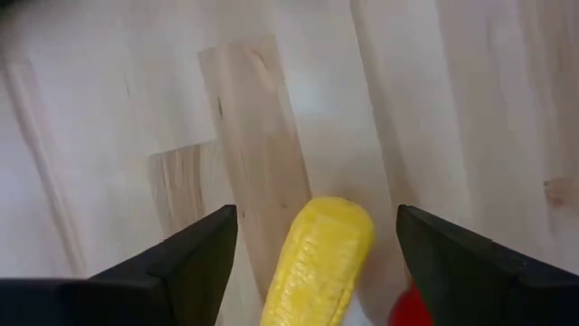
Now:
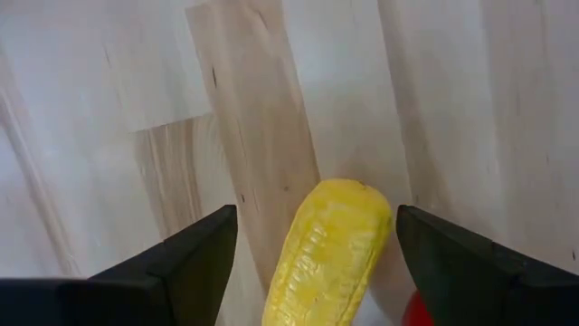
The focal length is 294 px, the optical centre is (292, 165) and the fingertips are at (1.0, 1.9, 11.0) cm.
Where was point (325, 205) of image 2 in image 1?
[316, 219]
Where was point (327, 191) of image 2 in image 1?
[317, 207]
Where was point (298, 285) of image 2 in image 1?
[292, 290]
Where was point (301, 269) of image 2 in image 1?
[295, 275]
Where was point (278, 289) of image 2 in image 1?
[275, 294]
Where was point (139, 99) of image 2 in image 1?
[154, 127]
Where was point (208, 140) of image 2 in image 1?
[213, 164]
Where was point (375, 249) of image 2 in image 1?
[360, 256]
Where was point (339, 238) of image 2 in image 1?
[328, 247]
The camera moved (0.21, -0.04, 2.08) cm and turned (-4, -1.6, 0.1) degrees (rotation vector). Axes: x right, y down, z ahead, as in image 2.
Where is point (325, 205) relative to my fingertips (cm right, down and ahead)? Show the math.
In image 1: (316, 219)
Lens distortion: small
Without the rotation = (316, 219) rotated by (4, 1.6, -0.1) degrees = (324, 198)
Parallax in y = 198 - 205 = -7 px, too small to triangulate
Depth by eye ≈ 11.7 cm
Right of the camera = (x - centre x) × depth / focal length = (325 - 292) × 11.7 / 294 = 1.3 cm
Down from the camera = (y - centre y) × depth / focal length = (205 - 165) × 11.7 / 294 = 1.6 cm
Offset = (right, down, depth) - fingertips = (1.3, 1.6, 11.7) - (1.0, 1.9, 11.0) = (0.3, -0.3, 0.7) cm
Between the fingers? maybe
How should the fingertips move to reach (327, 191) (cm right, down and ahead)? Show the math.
In image 1: (317, 207)
Lens distortion: small
Without the rotation = (317, 207) rotated by (4, 1.6, -0.1) degrees = (325, 186)
Parallax in y = 186 - 191 = -5 px, too small to triangulate
Depth by eye ≈ 12.1 cm
Right of the camera = (x - centre x) × depth / focal length = (327 - 292) × 12.1 / 294 = 1.4 cm
Down from the camera = (y - centre y) × depth / focal length = (191 - 165) × 12.1 / 294 = 1.1 cm
Offset = (right, down, depth) - fingertips = (1.4, 1.1, 12.1) - (1.0, 1.9, 11.0) = (0.4, -0.8, 1.1) cm
Between the fingers? maybe
